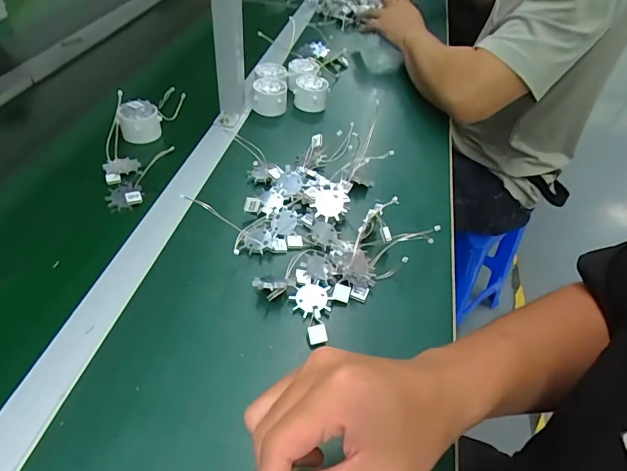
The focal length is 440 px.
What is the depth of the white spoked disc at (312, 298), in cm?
41.4
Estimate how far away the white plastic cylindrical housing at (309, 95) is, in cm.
67.4
